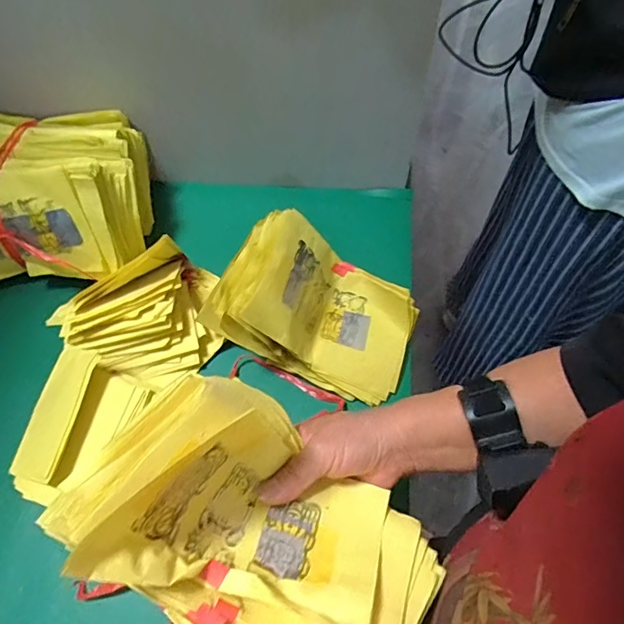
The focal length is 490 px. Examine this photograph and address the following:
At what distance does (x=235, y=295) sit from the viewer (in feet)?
1.560

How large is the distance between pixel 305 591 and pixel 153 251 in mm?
373

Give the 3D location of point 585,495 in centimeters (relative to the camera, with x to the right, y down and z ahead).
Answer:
(11.6, 7.8, 20.7)

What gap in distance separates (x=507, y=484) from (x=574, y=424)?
68 millimetres

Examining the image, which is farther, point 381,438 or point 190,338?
point 190,338

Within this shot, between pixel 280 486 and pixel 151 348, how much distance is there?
0.879 ft

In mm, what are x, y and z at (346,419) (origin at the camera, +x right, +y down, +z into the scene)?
(27, 83, 377)

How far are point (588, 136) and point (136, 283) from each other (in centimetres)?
56.3

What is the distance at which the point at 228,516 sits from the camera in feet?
1.116

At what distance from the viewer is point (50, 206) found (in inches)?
21.28

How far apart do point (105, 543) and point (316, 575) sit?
0.461ft

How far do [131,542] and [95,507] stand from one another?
0.030m

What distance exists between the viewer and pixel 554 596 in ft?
0.696

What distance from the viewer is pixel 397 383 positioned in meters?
0.543

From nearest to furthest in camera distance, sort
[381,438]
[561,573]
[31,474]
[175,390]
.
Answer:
[561,573] → [175,390] → [381,438] → [31,474]

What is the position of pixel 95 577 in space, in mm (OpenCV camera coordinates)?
(-115, 141, 258)

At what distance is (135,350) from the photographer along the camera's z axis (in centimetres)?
54.9

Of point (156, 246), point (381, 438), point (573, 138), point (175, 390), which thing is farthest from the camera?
point (573, 138)

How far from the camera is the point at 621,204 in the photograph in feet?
1.959

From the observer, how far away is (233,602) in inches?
12.00

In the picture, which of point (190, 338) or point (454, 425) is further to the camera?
point (190, 338)

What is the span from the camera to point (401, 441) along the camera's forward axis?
1.211ft

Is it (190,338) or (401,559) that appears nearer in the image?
(401,559)
